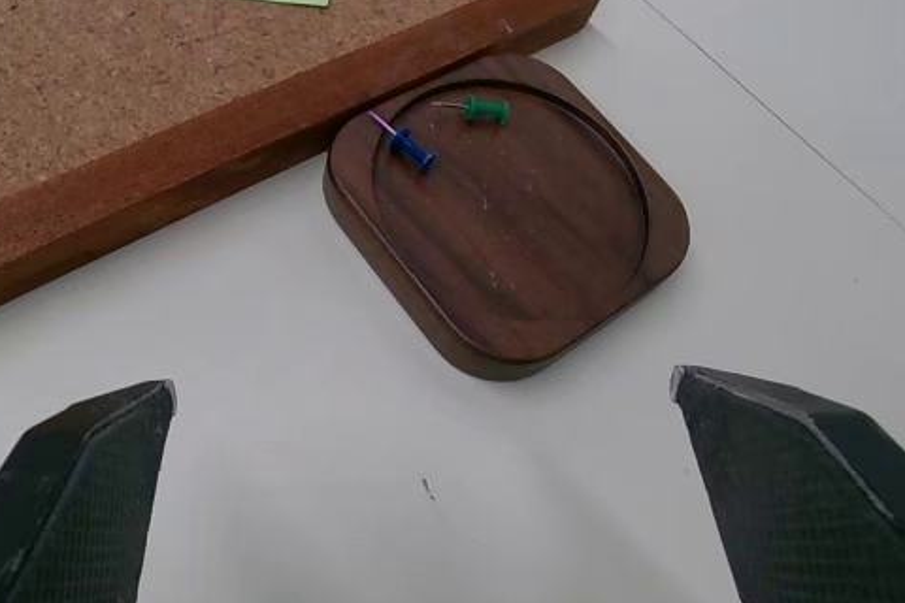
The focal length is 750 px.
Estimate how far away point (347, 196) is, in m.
0.202
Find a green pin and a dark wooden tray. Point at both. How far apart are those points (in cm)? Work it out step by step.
Green pin: pixel (476, 108), depth ≈ 22.0 cm
Dark wooden tray: pixel (540, 227), depth ≈ 21.0 cm
Offset across the image ≈ 4.0 cm
Depth offset = 22.0 − 21.0 = 1.0 cm
Total distance = √(offset across the image² + depth offset²) = √(4.0² + 1.0²) = 4.1 cm
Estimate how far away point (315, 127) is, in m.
0.207
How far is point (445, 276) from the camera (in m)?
0.197
